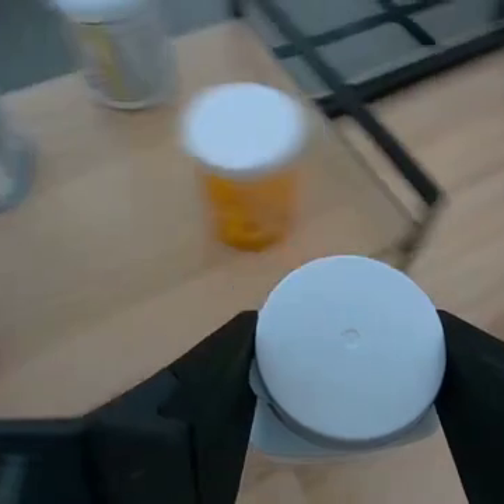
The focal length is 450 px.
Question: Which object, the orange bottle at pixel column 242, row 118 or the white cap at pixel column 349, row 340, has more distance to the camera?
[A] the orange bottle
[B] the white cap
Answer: A

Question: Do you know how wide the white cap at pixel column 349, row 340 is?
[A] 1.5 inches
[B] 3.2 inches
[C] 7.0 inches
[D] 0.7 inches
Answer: A

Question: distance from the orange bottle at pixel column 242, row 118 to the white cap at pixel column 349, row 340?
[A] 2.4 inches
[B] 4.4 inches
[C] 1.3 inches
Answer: B

